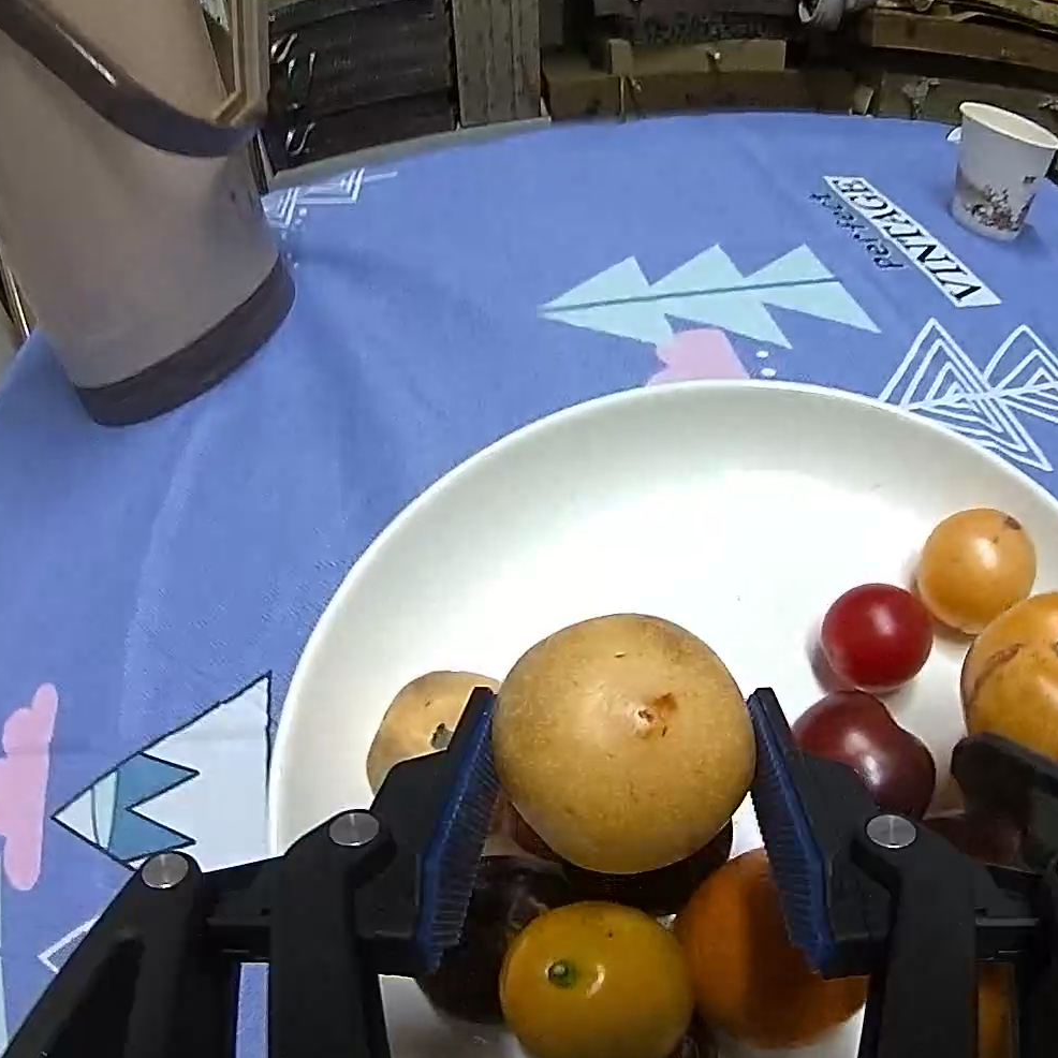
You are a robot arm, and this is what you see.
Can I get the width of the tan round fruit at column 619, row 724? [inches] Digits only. 1.6
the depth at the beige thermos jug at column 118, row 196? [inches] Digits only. 8.0
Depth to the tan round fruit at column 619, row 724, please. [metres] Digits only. 0.095
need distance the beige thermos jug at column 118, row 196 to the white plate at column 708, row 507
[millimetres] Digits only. 297
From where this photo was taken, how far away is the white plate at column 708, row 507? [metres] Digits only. 0.218
